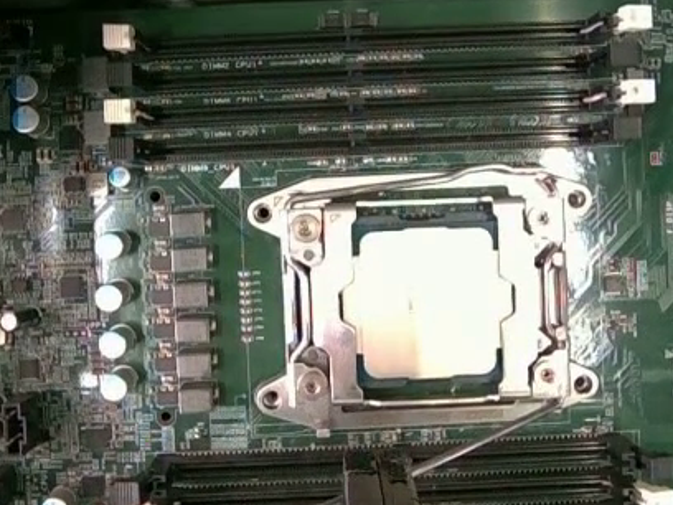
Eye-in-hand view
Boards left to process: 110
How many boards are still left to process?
There are 110 boards left to process.

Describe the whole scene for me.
A close view of a green circuit board with a large metal-framed CPU socket holding a shiny processor. Long dark memory slots run across the top and bottom, and a column of grey blocks and round capacitors sits to the left. A dark gripper-like part pokes in at the bottom edge.

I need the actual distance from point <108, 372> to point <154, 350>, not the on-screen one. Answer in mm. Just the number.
15

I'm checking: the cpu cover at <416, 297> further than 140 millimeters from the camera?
yes

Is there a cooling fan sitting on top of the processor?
No, it's uncovered.

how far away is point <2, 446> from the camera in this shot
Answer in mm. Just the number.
197

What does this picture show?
It shows a green computer motherboard with a processor in a metal socket frame and memory slots above and below it.

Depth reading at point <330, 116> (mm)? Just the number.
191

